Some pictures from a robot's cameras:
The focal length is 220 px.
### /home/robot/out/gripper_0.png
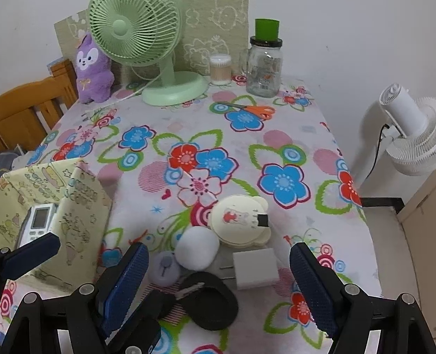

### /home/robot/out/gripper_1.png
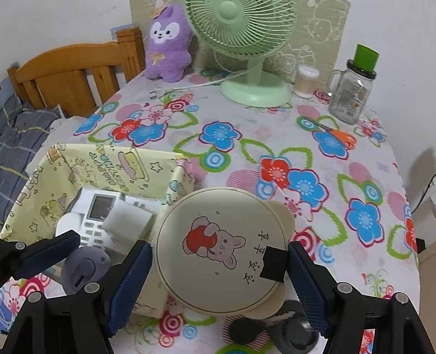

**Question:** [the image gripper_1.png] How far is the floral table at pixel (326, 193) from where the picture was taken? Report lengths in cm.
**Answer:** About 30.2 cm from the camera.

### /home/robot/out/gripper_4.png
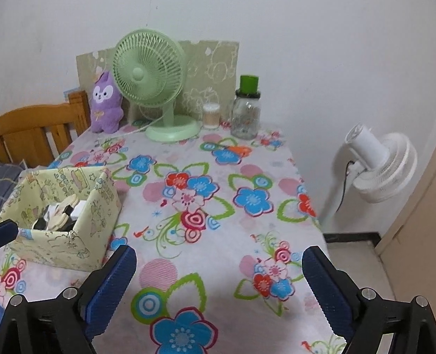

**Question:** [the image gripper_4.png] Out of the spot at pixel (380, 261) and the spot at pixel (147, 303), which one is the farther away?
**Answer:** the spot at pixel (380, 261)

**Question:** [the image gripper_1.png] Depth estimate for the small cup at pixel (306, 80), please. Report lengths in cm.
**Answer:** It's 45.0 cm away.

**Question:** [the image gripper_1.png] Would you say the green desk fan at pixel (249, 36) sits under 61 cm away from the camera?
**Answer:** yes

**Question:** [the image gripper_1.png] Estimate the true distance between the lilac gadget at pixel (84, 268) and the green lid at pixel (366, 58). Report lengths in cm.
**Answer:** About 52.8 cm apart.

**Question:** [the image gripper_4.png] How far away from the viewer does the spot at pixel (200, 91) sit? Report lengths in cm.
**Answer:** Looks like 68.7 cm.

